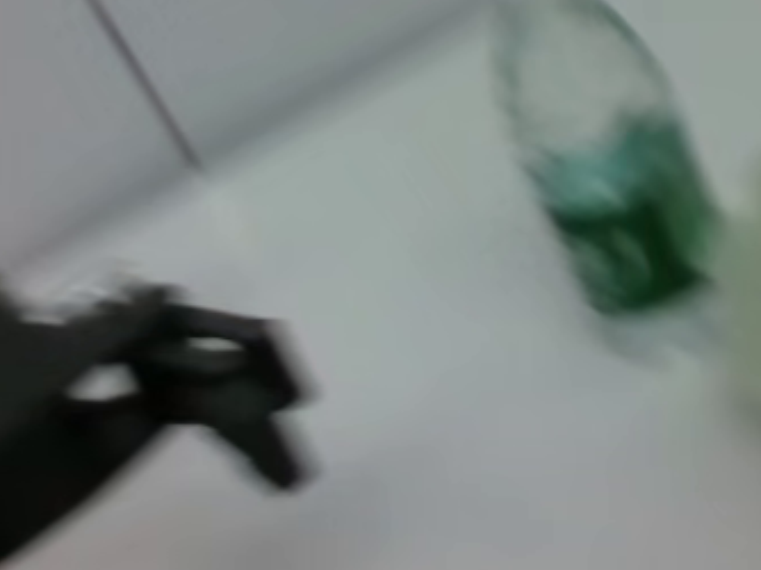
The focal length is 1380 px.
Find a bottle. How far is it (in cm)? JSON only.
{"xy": [600, 135], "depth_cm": 47.5}
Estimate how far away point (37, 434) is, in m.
0.352
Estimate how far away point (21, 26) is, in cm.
79.9
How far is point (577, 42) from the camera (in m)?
0.468
